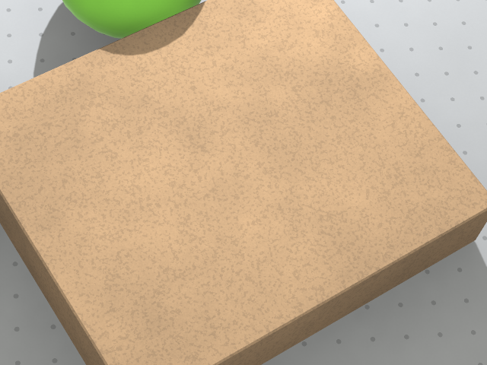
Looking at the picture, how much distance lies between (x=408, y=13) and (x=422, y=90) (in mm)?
47

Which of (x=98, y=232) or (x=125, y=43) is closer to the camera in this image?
(x=98, y=232)

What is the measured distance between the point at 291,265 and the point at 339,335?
48mm

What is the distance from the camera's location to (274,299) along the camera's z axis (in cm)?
49.0

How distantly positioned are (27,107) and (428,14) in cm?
21.8

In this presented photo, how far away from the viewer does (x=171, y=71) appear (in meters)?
0.538

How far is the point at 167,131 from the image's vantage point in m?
0.523

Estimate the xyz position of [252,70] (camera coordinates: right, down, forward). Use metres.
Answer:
(0.004, -0.051, 0.543)

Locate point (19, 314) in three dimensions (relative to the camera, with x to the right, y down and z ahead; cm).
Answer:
(-9.5, 5.6, 51.3)

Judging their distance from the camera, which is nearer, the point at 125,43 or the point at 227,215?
the point at 227,215

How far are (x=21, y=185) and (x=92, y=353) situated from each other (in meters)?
0.077

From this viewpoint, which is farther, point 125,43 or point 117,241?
point 125,43

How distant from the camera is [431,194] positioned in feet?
1.713

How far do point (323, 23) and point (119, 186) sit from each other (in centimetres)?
12.9

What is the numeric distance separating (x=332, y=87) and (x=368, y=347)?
11.7 cm

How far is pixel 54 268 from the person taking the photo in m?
0.486

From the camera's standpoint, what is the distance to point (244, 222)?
505 mm

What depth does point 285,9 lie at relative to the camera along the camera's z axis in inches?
22.13

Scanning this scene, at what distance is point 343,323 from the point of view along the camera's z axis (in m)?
0.528

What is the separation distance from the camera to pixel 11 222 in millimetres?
507

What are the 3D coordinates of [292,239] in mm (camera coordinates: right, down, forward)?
(21, 24, 504)
